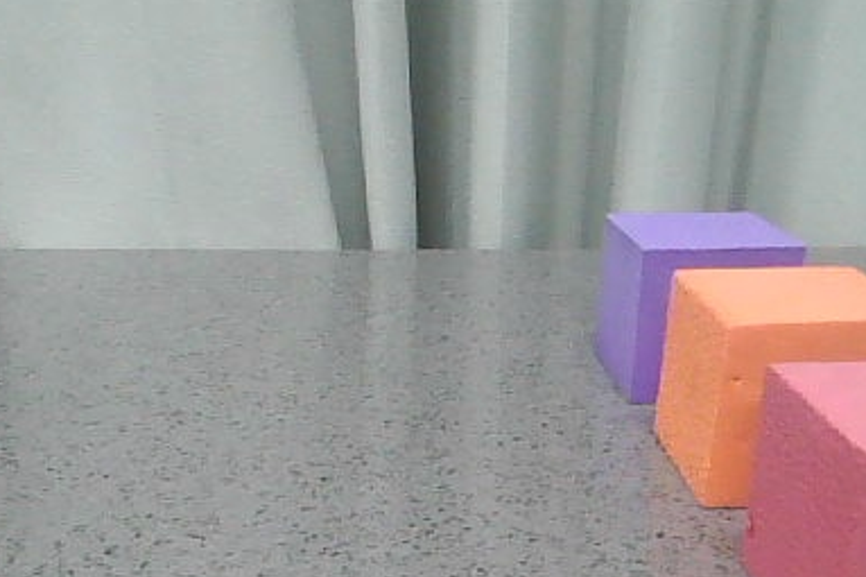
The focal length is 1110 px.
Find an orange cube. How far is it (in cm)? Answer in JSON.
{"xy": [740, 322], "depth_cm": 31.9}
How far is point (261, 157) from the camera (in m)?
0.61
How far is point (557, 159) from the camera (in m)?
0.66
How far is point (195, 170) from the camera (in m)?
0.62
